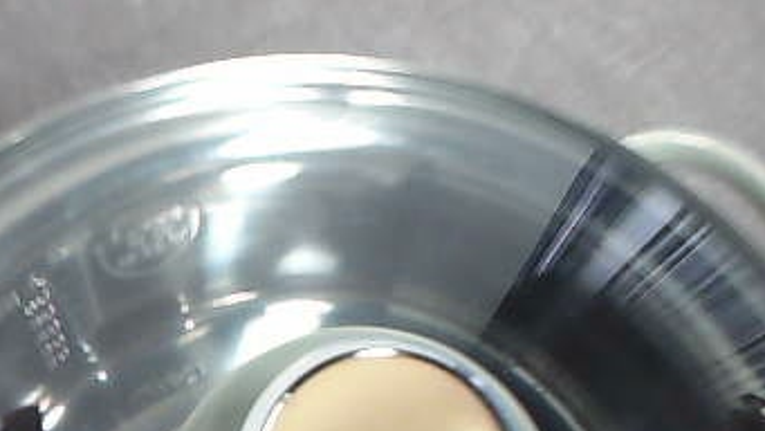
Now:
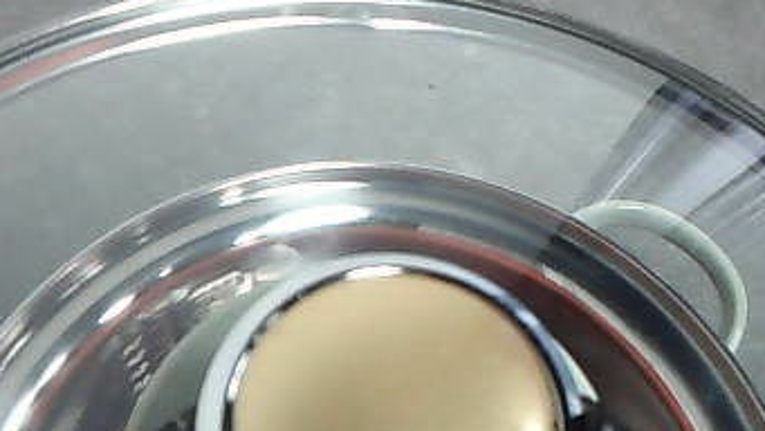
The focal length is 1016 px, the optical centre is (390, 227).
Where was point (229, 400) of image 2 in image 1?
moved
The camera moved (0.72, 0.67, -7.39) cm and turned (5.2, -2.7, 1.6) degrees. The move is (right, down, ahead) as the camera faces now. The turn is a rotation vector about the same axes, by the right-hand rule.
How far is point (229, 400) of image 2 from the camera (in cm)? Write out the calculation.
In image 1: it moved, so can't triangulate
Estimated depth: about 11.3 cm
